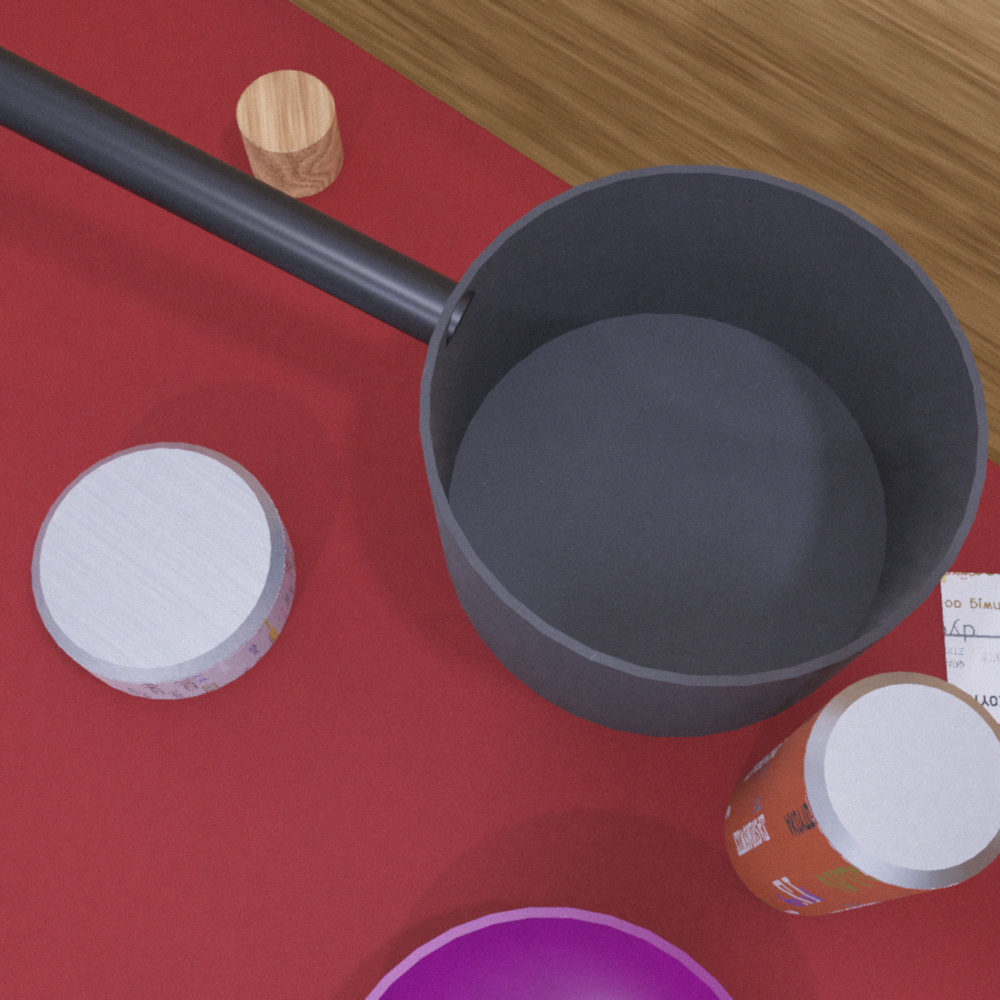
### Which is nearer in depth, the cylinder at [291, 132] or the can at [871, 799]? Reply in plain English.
The can is in front.

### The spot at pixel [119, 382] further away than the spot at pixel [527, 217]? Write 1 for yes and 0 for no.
1

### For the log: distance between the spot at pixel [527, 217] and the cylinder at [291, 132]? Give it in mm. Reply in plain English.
Around 131 mm, point to point.

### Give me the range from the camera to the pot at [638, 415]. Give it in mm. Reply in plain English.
Somewhere near 502 mm.

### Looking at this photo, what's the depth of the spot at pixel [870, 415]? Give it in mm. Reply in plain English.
I'd estimate 488 mm.

